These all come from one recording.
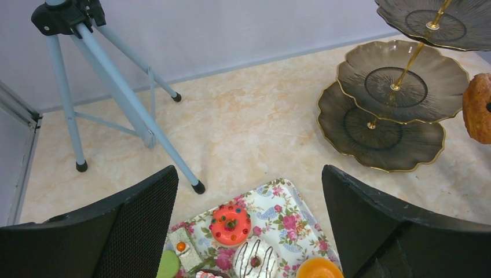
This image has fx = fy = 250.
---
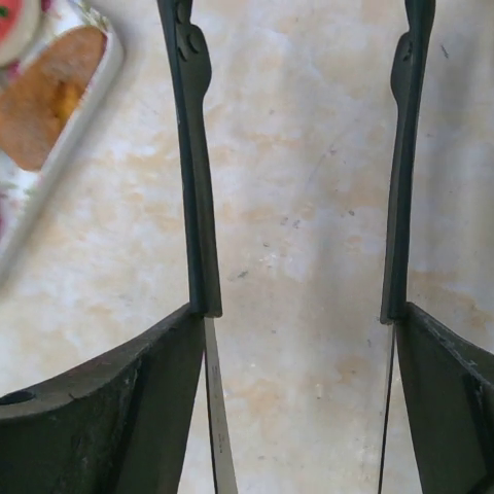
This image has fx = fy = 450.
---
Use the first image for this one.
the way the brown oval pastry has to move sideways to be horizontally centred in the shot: left.
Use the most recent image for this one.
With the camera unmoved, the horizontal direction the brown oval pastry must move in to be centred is right.
